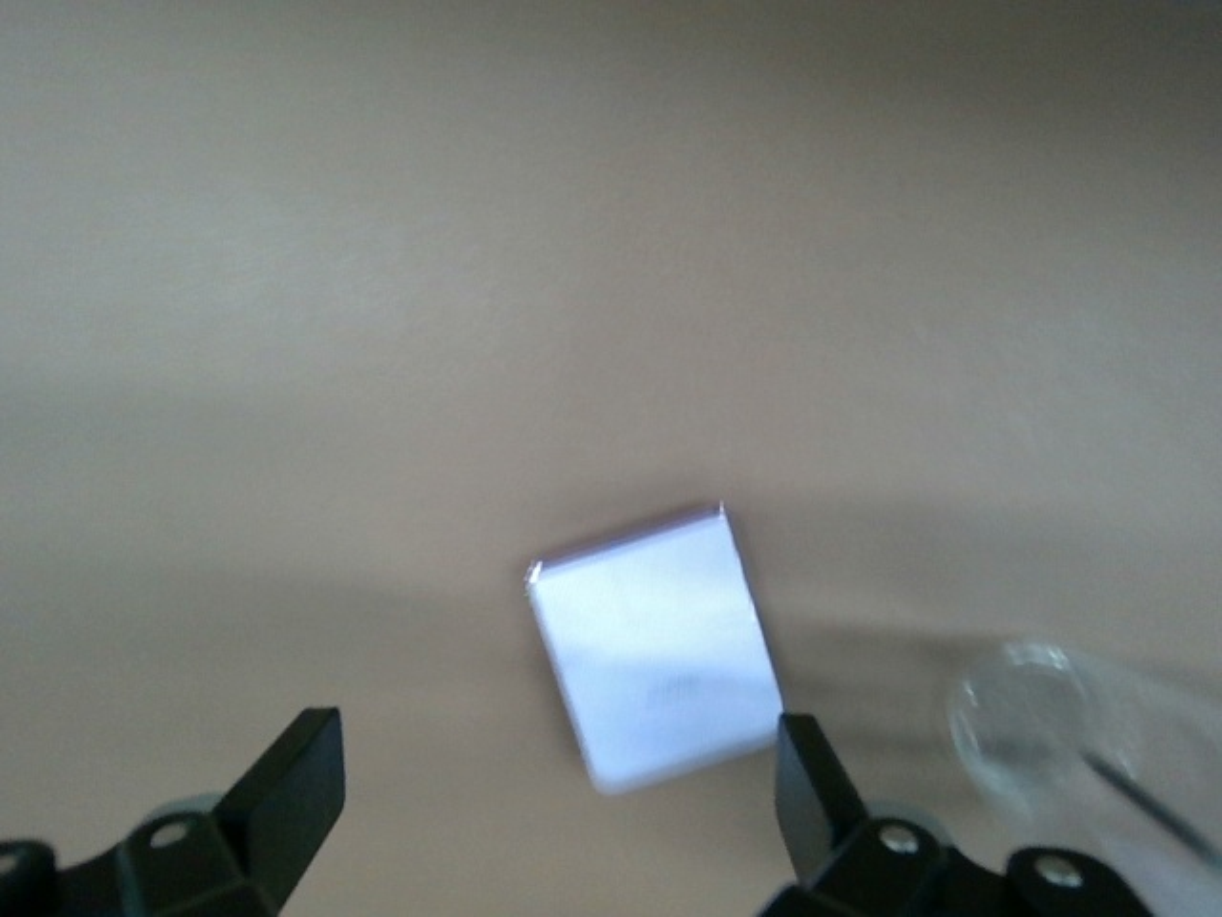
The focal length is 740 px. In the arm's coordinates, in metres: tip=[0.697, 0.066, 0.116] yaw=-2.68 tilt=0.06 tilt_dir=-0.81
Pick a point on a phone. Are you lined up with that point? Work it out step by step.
Phone: pixel (655, 646)
Spot straight below the gripper: (589, 611)
Error right in the picture ≈ 0.024 m
Error up in the picture ≈ -0.014 m
Picture right, in the arm's axes = (cos(yaw), sin(yaw)) = (cos(-2.68), sin(-2.68)) = (-0.895, -0.445)
Picture up, in the arm's axes = (-sin(yaw), cos(yaw)) = (0.445, -0.895)
Move = error right * picture right + error up * picture up = 0.024 * (-0.895, -0.445) + (-0.014) * (0.445, -0.895) = (-0.028, 0.002) m
New position = tip + move = (0.697, 0.066) + (-0.028, 0.002) = (0.669, 0.068) m
Length of the move = sqrt((-0.028)^2 + 0.002^2) = 0.028 m
Lined up (within 0.02 m)? 0.028 >= 0.02, so no
